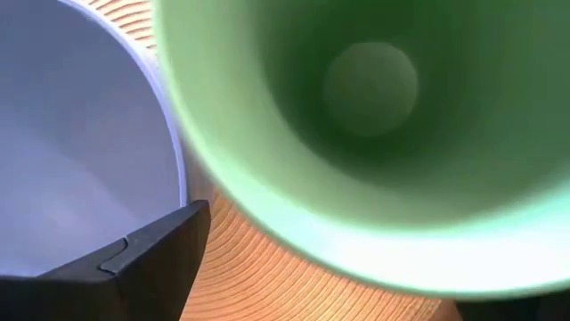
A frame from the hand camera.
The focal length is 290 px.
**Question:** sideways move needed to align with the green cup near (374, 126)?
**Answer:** About 3.4 cm right, I think.

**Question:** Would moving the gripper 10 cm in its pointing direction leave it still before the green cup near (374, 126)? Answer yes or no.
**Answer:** No

